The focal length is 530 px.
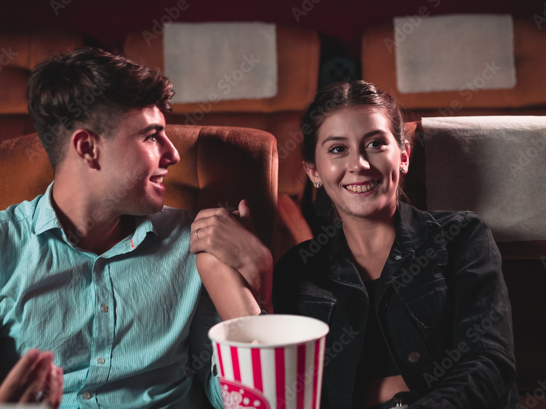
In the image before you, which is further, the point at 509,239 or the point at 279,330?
the point at 509,239

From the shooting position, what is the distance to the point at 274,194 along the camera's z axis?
1.34 m

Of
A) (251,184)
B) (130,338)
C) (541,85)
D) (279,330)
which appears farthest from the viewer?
(541,85)

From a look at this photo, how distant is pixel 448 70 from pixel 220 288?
62.4 inches

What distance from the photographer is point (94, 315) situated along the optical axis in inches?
40.1

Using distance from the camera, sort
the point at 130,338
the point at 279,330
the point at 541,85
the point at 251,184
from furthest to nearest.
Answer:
1. the point at 541,85
2. the point at 251,184
3. the point at 130,338
4. the point at 279,330

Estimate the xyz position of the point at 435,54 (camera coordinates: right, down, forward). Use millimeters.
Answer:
(665, -612, 2179)

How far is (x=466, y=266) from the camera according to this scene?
1.10m

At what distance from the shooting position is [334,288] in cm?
118

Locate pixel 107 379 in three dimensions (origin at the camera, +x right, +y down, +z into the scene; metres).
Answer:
(-0.32, 0.34, 1.01)

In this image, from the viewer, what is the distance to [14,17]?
8.30 feet

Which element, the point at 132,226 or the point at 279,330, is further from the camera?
the point at 132,226

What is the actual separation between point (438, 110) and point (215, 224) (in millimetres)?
1506

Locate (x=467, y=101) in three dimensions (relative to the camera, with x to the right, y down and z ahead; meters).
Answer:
(0.79, -0.42, 2.19)

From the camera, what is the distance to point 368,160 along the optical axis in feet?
3.87

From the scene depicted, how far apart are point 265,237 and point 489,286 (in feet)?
1.67

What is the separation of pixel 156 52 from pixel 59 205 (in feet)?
4.18

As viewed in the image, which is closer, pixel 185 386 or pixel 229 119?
pixel 185 386

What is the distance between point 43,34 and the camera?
2.24 metres

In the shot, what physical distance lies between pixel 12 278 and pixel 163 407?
386mm

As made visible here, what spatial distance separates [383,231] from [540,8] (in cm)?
180

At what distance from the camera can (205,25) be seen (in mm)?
2245

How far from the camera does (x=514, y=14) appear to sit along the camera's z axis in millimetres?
2441
